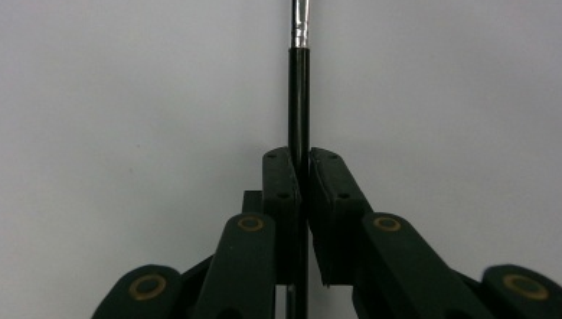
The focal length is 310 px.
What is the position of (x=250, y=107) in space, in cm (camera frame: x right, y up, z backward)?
(-1.2, 2.0, -12.1)

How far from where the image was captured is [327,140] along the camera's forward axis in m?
0.12

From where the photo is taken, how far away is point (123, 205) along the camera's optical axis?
119 millimetres

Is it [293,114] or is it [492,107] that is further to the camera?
[492,107]

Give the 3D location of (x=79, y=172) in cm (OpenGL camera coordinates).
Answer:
(-7.9, -0.5, -12.0)

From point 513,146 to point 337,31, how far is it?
0.08 m

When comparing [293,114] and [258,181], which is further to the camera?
[258,181]

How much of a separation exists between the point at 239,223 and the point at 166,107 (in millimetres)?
71

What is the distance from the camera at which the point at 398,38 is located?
122 mm

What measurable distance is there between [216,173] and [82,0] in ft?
0.29

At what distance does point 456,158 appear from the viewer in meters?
0.12

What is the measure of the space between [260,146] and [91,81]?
7.2 cm

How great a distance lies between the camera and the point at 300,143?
0.310 ft

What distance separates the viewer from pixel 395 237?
6.5cm

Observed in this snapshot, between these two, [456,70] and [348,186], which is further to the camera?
[456,70]

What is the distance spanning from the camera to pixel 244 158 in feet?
0.39

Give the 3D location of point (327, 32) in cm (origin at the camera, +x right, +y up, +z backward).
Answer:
(1.8, 5.0, -12.2)

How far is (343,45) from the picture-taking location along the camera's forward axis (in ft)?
0.40

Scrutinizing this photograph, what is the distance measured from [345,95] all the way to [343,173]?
0.05 meters

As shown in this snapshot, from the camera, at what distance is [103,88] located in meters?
0.12

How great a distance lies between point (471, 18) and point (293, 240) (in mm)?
114
